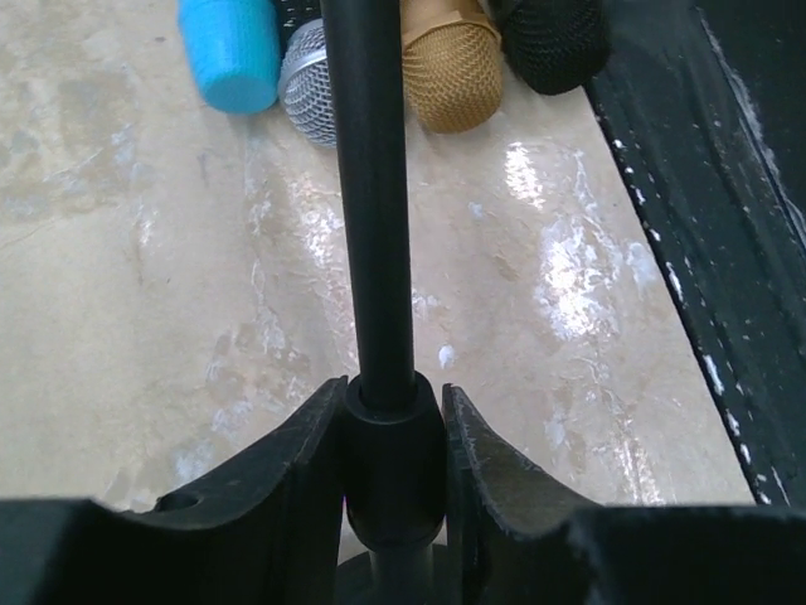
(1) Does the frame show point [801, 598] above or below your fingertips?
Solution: below
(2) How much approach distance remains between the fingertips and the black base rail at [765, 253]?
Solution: 0.102 m
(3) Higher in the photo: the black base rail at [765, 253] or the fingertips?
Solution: the black base rail at [765, 253]
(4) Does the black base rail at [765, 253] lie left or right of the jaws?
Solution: right
